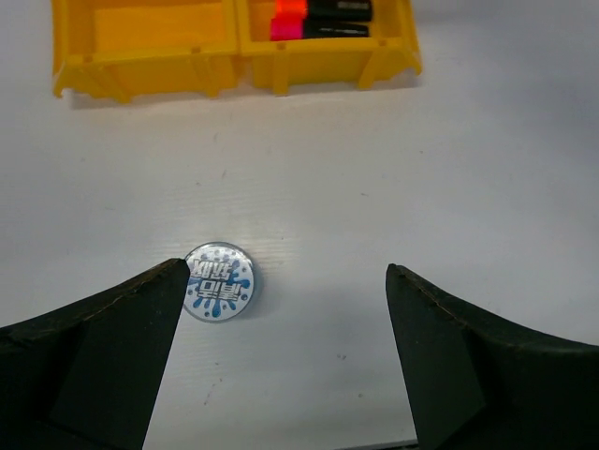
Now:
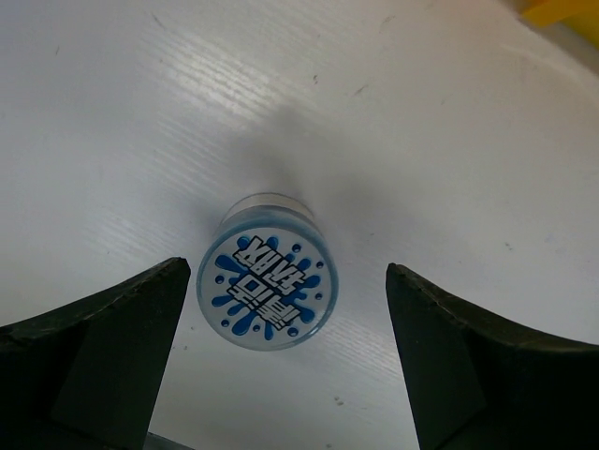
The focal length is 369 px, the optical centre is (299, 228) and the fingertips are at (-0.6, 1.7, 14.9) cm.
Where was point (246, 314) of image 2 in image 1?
[214, 302]
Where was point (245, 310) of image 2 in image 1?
[213, 301]
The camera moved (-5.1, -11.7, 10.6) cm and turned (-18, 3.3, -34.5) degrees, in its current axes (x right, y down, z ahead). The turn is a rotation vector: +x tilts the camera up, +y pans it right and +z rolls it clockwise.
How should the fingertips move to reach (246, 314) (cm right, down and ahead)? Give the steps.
Same point in image 1: (214, 302)
Lens distortion: small
Without the rotation = (214, 302) rotated by (18, -3.3, 34.5) degrees = (198, 123)
Shift in y = 123 - 314 = -191 px
Pixels from centre = 123 - 228 = -105 px
Depth = (focal length * move down - pixels from centre * move ahead) / shift = (369 * (-11.7) - (-105) * 10.6) / (-191) = (-4317.3 - (-1113)) / (-191) = -3204.3 / (-191) = 16.8 cm
Right of the camera = (x - centre x) * depth / focal length = (246 - 299) * 16.8 / 369 = -2.4 cm
Down from the camera = (y - centre y) * depth / focal length = (314 - 228) * 16.8 / 369 = 3.9 cm
From the fingertips = (right, down, depth) - fingertips = (-2.4, 3.9, 16.8) - (-0.6, 1.7, 14.9) = (-1.8, 2.2, 1.9) cm
Is that point where the fingertips would close? no
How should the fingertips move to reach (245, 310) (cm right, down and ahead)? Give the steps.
Same point in image 1: (213, 301)
Lens distortion: small
Without the rotation = (213, 301) rotated by (18, -3.3, 34.5) degrees = (198, 121)
Shift in y = 121 - 310 = -189 px
Pixels from centre = 121 - 228 = -107 px
Depth = (focal length * move down - pixels from centre * move ahead) / shift = (369 * (-11.7) - (-107) * 10.6) / (-189) = (-4317.3 - (-1134.2)) / (-189) = -3183.1 / (-189) = 16.8 cm
Right of the camera = (x - centre x) * depth / focal length = (245 - 299) * 16.8 / 369 = -2.5 cm
Down from the camera = (y - centre y) * depth / focal length = (310 - 228) * 16.8 / 369 = 3.7 cm
From the fingertips = (right, down, depth) - fingertips = (-2.5, 3.7, 16.8) - (-0.6, 1.7, 14.9) = (-1.9, 2.0, 1.9) cm
Is that point where the fingertips would close? no
